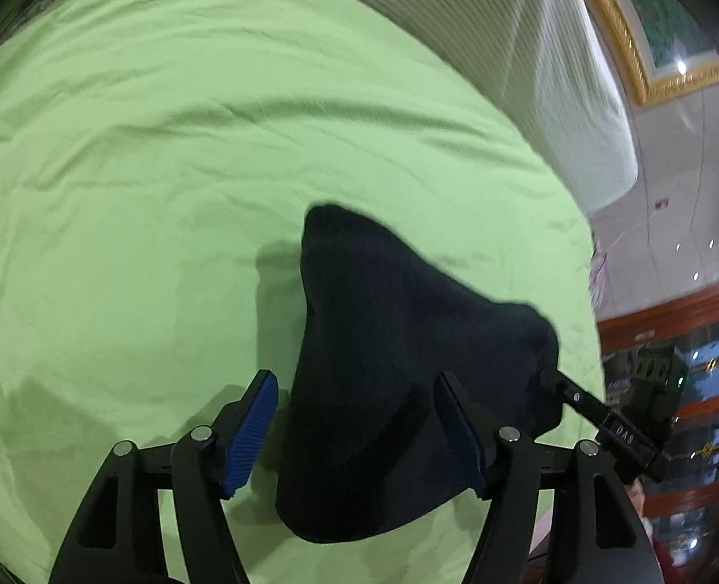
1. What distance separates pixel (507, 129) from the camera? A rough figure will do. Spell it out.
Forty-five centimetres
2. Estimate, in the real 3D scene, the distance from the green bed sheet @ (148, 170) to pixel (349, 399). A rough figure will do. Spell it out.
Sixteen centimetres
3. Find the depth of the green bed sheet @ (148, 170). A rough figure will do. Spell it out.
Thirteen centimetres
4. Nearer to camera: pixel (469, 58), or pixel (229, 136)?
Pixel (229, 136)
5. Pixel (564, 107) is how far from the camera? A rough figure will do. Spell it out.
Forty-three centimetres
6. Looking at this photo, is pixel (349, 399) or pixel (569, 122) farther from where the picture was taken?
Pixel (569, 122)
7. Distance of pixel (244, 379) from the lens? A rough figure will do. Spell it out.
Fourteen centimetres
